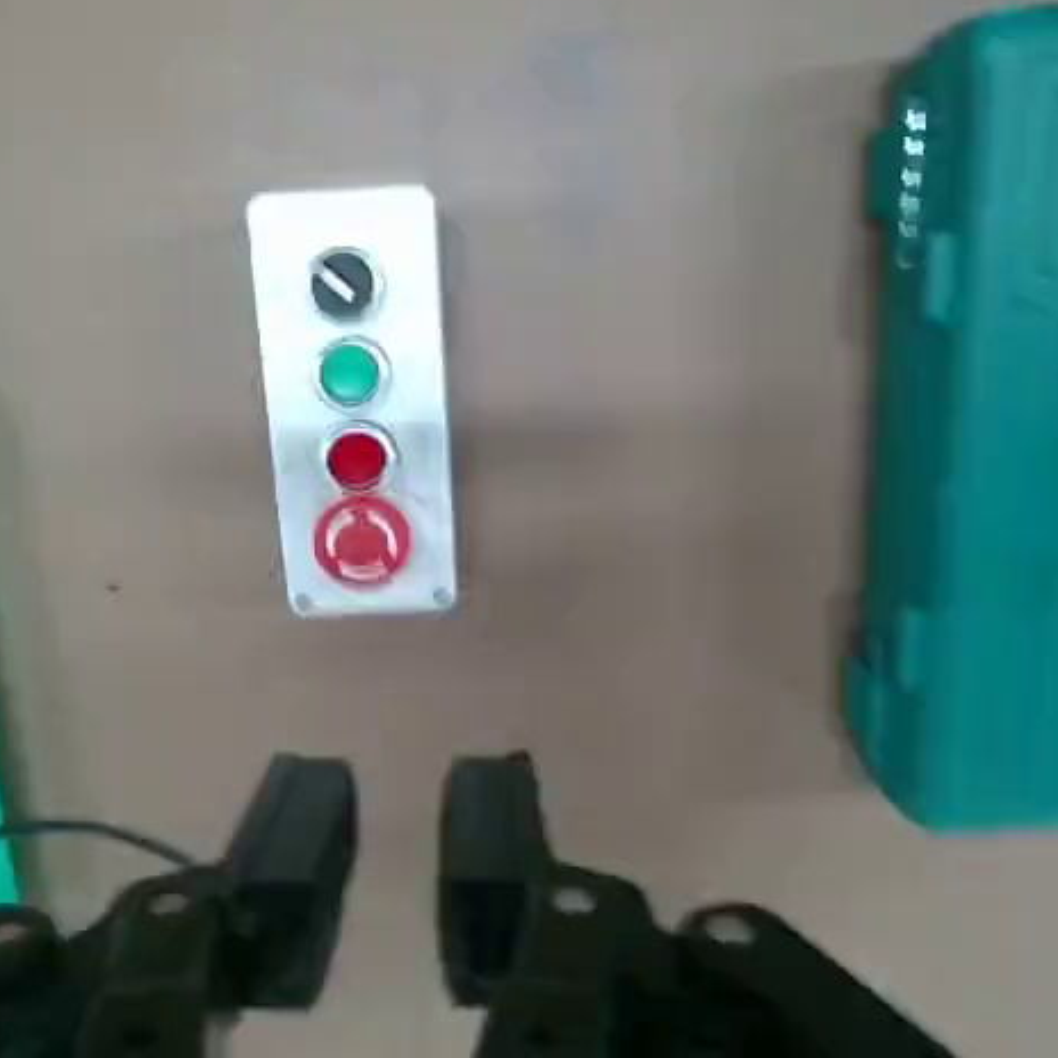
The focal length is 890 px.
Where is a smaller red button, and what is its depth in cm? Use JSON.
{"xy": [356, 459], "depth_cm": 34.4}
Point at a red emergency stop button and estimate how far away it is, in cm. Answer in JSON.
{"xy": [363, 534], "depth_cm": 34.4}
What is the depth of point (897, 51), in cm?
37.7
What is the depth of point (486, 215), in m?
0.395
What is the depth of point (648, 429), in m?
0.421
